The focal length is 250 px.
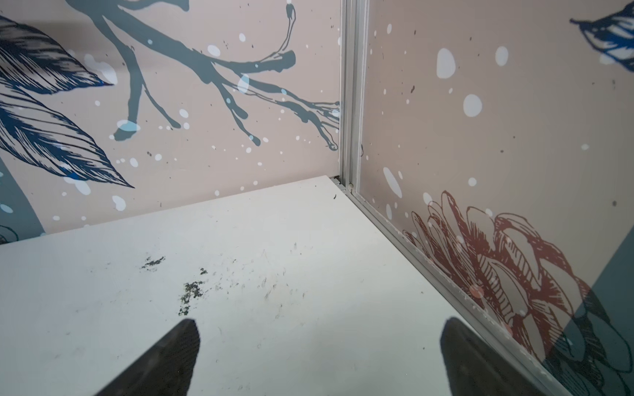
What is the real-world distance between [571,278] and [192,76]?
0.551 m

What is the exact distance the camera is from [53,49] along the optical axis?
0.346 metres

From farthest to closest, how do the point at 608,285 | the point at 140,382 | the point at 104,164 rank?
1. the point at 104,164
2. the point at 608,285
3. the point at 140,382

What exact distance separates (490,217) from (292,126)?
375mm

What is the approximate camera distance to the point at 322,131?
538mm

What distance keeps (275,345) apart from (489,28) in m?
0.368

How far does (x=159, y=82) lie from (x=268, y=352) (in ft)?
1.356

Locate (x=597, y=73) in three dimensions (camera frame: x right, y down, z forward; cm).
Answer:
(20.6, -8.6, 17.5)

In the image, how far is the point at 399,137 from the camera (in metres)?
0.406

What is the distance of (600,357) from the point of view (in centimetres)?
22.4

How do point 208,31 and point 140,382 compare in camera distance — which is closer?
point 140,382

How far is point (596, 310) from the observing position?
0.708 ft

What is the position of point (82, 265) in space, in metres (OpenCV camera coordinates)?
(-0.331, 0.088, 0.358)

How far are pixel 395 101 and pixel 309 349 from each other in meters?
0.349

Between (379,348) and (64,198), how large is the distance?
534 millimetres

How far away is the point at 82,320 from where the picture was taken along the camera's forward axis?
28.8 centimetres

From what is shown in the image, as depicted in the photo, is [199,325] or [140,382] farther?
[199,325]

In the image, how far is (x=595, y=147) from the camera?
0.612 feet

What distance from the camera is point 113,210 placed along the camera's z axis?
0.455 metres

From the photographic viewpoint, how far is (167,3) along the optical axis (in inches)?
14.36

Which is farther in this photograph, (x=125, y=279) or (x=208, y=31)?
(x=208, y=31)

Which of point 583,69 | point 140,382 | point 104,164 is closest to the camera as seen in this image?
point 140,382

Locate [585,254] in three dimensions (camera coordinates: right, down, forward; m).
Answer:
(0.233, 0.046, 0.212)
